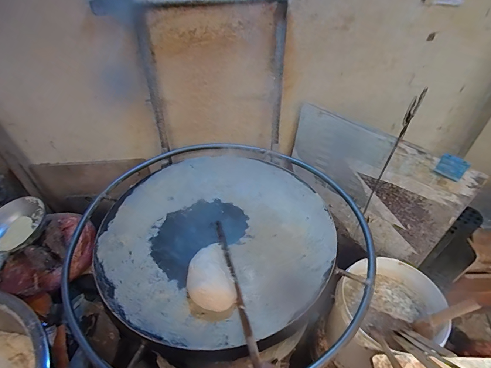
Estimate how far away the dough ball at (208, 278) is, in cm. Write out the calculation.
Opposite edges: (213, 243), (212, 312)
Physical size ≈ 15.6 cm
Size in pixels = sqrt((213 - 212)^2 + (312 - 243)^2) = 69 px
Focal length ≈ 280 px
Distance from the camera = focal length * physical size / size in pixels = 280 * 15.6 / 69 = 63.3 cm
